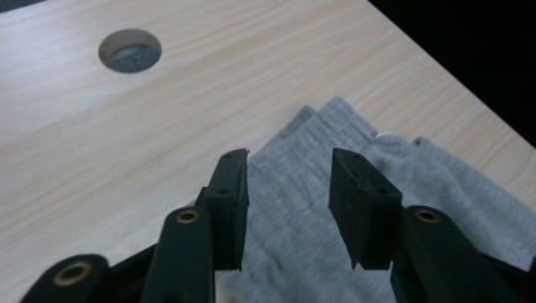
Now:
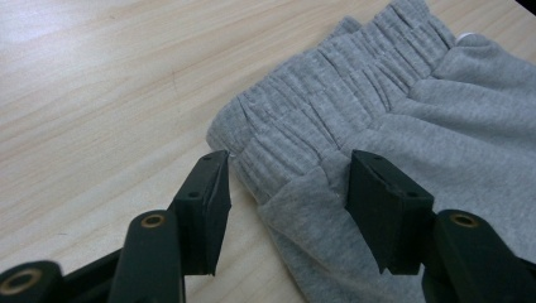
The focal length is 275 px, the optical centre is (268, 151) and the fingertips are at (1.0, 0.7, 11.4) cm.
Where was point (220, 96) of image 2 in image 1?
[200, 174]
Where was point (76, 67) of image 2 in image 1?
[78, 153]
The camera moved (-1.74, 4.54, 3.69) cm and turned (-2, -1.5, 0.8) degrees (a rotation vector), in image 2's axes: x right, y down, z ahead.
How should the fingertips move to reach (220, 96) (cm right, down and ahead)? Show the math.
In image 1: (200, 174)
Lens distortion: small
Without the rotation = (200, 174) rotated by (2, 1.5, -0.8) degrees = (208, 165)
Parallax in y = 165 - 96 = 69 px
Pixels from centre = 165 - 151 = 14 px
Depth = (focal length * move down - pixels from centre * move ahead) / parallax = (275 * 4.54 - 14 * 3.69) / 69 = (1248.5 - 51.66) / 69 = 1196.84 / 69 = 17.3 cm
Right of the camera = (x - centre x) * depth / focal length = (220 - 268) * 17.3 / 275 = -3.0 cm
Down from the camera = (y - centre y) * depth / focal length = (96 - 151) * 17.3 / 275 = -3.5 cm
Offset = (right, down, depth) - fingertips = (-3.0, -3.5, 17.3) - (1.0, 0.7, 11.4) = (-4.0, -4.2, 5.9) cm
Between the fingers? no
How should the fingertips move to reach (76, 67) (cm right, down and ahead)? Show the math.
In image 1: (78, 153)
Lens distortion: small
Without the rotation = (78, 153) rotated by (2, 1.5, -0.8) degrees = (88, 146)
Parallax in y = 146 - 67 = 79 px
Pixels from centre = 146 - 151 = -5 px
Depth = (focal length * move down - pixels from centre * move ahead) / parallax = (275 * 4.54 - (-5) * 3.69) / 79 = (1248.5 - (-18.45)) / 79 = 1266.95 / 79 = 16.0 cm
Right of the camera = (x - centre x) * depth / focal length = (76 - 268) * 16.0 / 275 = -11.2 cm
Down from the camera = (y - centre y) * depth / focal length = (67 - 151) * 16.0 / 275 = -4.9 cm
Offset = (right, down, depth) - fingertips = (-11.2, -4.9, 16.0) - (1.0, 0.7, 11.4) = (-12.2, -5.6, 4.6) cm
Between the fingers? no
